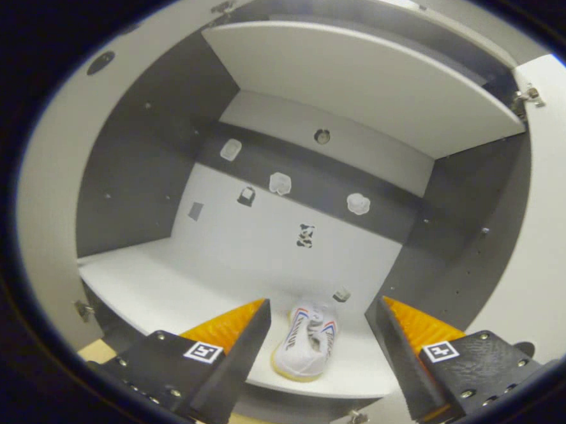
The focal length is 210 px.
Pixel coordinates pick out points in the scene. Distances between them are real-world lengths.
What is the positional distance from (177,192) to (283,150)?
0.832 ft

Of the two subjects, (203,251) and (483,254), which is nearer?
(483,254)

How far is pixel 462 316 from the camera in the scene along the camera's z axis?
0.401 ft

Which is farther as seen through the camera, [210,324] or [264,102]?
[264,102]

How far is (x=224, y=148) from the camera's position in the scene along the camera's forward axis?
41.6 cm

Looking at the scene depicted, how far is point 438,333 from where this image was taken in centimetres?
6.8

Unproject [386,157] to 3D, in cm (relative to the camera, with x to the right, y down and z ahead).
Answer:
(20.9, -13.1, 37.2)

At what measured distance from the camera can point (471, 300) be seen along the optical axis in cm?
12.4

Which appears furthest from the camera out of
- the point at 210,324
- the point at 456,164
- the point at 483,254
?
the point at 456,164

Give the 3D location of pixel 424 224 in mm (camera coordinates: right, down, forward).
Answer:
(262, 25, 317)

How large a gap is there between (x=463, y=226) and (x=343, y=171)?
254mm

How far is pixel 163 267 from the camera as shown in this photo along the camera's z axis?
32.1cm

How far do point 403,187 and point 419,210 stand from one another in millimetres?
67

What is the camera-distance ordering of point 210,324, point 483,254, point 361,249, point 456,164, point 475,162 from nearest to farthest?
point 210,324 < point 483,254 < point 475,162 < point 456,164 < point 361,249

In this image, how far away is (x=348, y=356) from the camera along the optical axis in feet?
0.746

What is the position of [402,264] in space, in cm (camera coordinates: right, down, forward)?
(22.6, 11.5, 33.1)

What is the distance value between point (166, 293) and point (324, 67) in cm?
45.4

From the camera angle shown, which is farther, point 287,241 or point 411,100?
point 287,241

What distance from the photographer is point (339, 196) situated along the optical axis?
15.38 inches

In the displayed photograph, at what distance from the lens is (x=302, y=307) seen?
11.52 inches

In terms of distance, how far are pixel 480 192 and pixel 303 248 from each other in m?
0.338

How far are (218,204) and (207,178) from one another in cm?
7.2

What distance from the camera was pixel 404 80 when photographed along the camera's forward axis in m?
0.185
